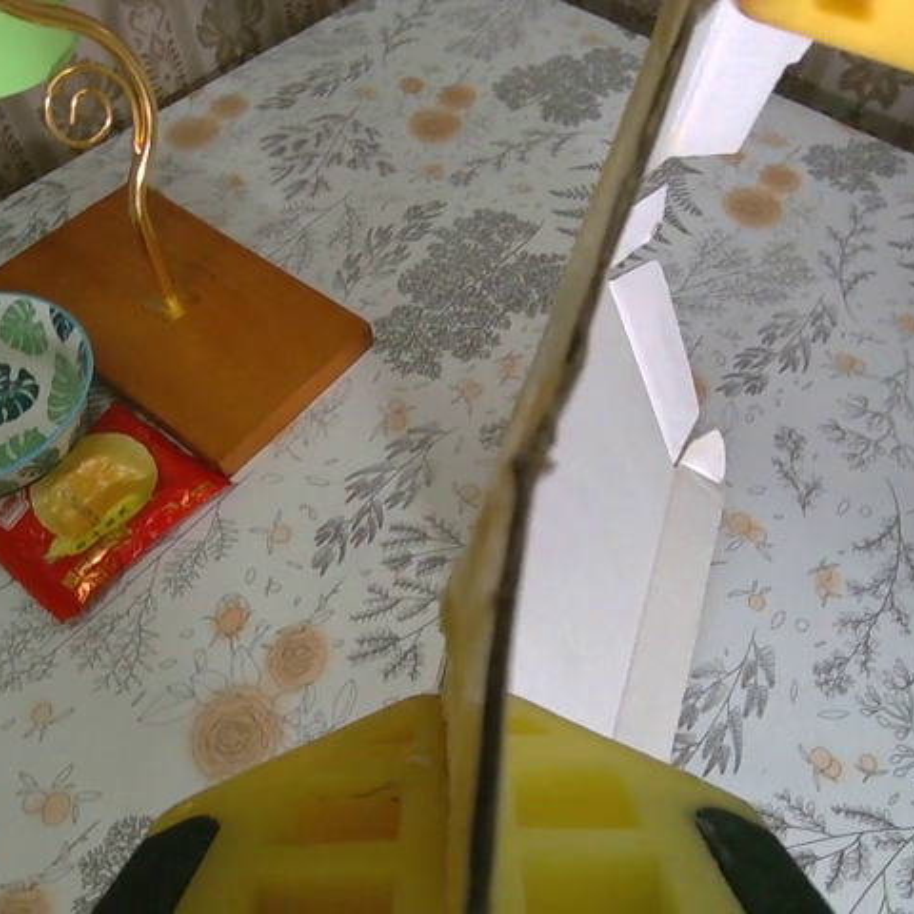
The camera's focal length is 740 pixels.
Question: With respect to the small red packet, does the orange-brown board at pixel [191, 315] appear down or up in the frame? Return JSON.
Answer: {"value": "up"}

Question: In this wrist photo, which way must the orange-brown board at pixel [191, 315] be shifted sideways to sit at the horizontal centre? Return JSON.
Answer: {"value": "right"}

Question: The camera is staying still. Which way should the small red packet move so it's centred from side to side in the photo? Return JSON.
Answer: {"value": "right"}

